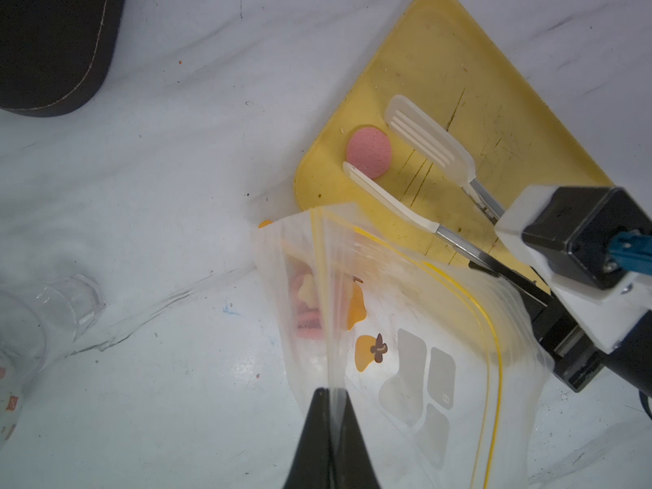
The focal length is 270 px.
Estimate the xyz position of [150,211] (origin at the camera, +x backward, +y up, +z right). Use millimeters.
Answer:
(-234, 26, -151)

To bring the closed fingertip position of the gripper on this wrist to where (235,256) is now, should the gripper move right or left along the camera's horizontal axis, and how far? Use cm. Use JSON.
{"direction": "left", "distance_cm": 8.2}

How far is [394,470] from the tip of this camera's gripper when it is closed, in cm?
30.0

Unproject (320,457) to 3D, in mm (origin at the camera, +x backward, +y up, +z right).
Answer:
(-66, -48, -1)

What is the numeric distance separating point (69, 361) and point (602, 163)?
1.835ft

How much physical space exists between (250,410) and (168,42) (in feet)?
1.039

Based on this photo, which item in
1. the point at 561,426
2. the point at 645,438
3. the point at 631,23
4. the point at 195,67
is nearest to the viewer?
the point at 195,67

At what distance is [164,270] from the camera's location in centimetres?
24.3

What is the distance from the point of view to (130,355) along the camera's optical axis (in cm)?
24.9

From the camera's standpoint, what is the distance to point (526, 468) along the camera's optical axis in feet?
1.118

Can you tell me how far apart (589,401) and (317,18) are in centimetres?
50.9

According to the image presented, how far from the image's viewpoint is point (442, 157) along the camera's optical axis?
24.0cm

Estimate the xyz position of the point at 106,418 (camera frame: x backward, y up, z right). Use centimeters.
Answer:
(-25.3, -15.2, -20.5)

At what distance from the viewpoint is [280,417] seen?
0.922 ft

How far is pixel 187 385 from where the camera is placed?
26.1 centimetres

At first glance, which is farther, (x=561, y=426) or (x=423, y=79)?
(x=561, y=426)

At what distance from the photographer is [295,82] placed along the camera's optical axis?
9.37 inches

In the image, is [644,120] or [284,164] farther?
[644,120]

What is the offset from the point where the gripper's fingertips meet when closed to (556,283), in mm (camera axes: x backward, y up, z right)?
(-32, 34, 107)

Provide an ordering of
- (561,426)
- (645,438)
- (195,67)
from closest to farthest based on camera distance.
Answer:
1. (195,67)
2. (561,426)
3. (645,438)

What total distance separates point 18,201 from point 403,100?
0.322 meters

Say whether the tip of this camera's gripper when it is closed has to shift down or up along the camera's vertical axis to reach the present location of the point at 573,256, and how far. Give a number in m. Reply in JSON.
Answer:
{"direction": "up", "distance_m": 0.046}

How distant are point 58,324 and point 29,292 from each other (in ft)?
0.125

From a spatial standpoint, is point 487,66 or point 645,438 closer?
point 487,66

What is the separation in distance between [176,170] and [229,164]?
4.4cm

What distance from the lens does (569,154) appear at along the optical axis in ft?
0.934

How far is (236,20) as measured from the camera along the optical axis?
22.4 centimetres
